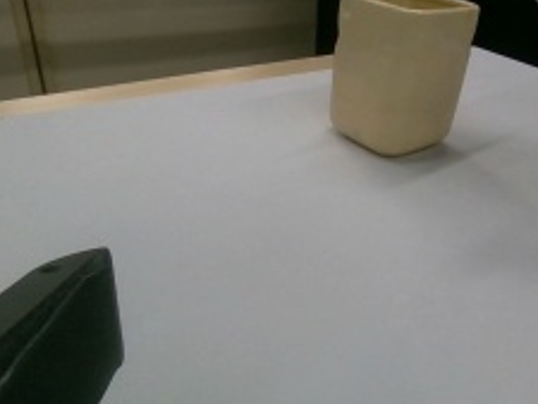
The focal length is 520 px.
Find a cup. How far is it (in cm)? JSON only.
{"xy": [407, 25], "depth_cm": 34.5}
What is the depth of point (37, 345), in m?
0.062
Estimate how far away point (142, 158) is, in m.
0.370
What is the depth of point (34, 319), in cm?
6.4
